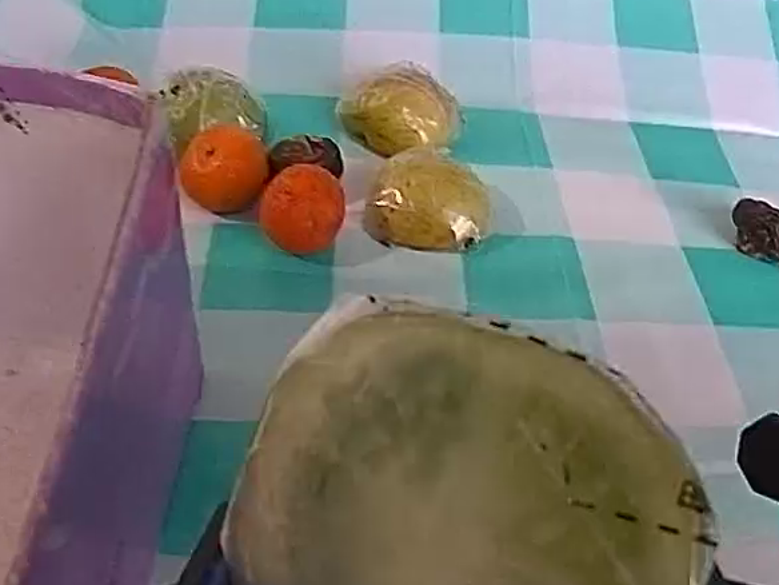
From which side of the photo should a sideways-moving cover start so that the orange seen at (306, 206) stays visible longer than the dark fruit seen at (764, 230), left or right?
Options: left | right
right
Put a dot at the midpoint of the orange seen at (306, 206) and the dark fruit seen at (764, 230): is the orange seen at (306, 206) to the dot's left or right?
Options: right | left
left
